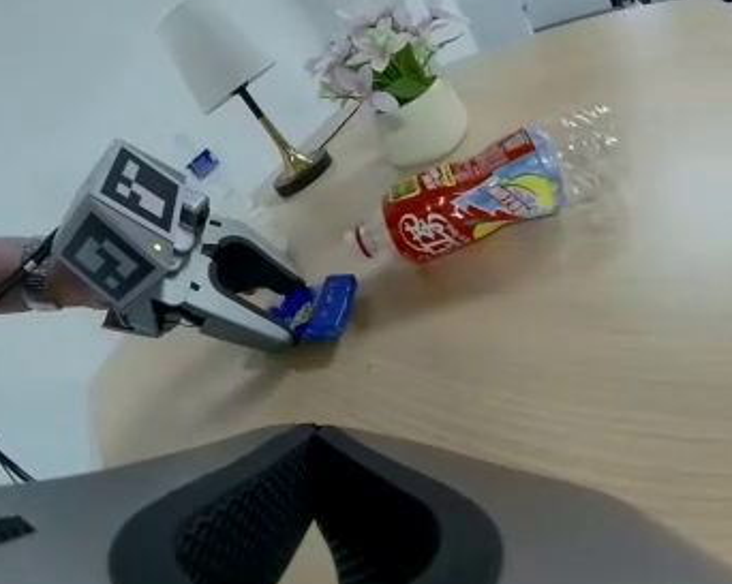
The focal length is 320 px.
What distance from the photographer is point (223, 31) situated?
0.394 meters

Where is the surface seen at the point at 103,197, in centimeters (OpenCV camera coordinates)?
(-14.0, -5.0, 13.6)

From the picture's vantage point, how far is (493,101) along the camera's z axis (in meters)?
0.410

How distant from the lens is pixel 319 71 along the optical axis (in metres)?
0.328

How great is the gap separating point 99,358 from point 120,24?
0.753 m

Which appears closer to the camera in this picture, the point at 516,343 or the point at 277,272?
the point at 516,343

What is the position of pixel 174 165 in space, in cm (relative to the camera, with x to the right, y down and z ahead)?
(-42.5, -28.2, 61.3)

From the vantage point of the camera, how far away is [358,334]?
0.824 feet

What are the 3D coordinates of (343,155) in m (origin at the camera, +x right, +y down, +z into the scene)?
(-0.040, -0.262, 0.585)

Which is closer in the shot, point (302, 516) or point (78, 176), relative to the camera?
point (302, 516)

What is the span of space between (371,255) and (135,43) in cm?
77.8

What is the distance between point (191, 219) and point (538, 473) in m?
0.260

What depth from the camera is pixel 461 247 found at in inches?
9.68

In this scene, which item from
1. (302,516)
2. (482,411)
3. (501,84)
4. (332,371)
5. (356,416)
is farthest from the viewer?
(501,84)

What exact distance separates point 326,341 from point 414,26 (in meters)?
0.324

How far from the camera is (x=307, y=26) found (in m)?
0.847

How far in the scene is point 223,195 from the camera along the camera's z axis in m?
0.631

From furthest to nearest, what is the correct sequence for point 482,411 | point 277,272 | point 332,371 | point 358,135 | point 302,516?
point 358,135 > point 277,272 > point 332,371 > point 482,411 > point 302,516

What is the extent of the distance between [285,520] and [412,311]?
173 millimetres

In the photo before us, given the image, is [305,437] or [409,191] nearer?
[305,437]

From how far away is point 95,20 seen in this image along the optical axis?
0.421 m

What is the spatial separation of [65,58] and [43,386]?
2.232 ft

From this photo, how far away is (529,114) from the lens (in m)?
0.338
